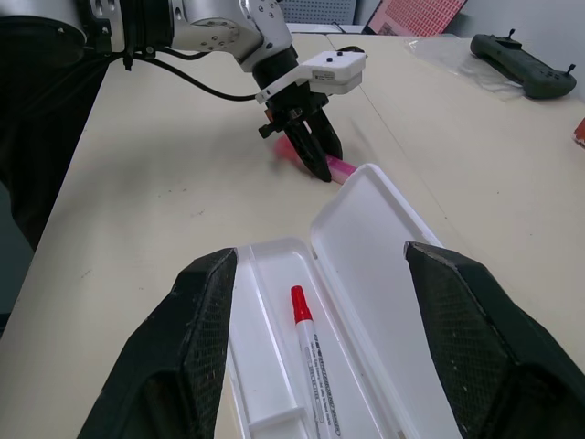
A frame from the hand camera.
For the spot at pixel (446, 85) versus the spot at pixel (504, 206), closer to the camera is the spot at pixel (504, 206).
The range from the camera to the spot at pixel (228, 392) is 23 centimetres.
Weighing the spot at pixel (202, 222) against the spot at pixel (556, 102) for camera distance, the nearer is the spot at pixel (202, 222).
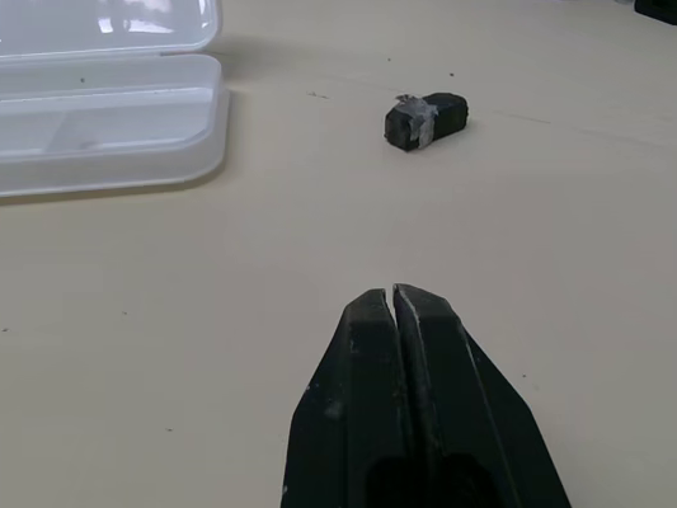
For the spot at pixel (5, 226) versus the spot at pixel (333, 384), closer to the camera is the spot at pixel (333, 384).
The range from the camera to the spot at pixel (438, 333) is 7 centimetres.
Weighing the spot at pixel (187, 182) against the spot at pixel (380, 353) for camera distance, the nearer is the spot at pixel (380, 353).
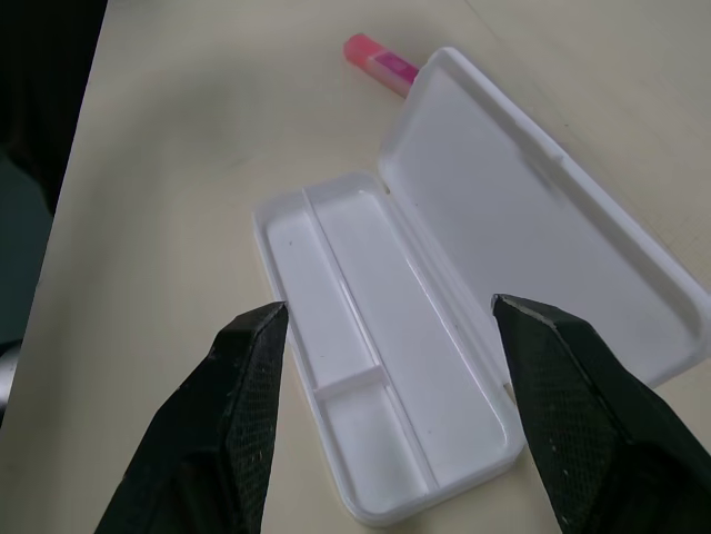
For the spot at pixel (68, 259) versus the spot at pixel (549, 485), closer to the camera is the spot at pixel (549, 485).
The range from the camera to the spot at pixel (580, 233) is 18 centimetres.
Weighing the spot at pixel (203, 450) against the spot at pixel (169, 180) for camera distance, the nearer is the spot at pixel (203, 450).
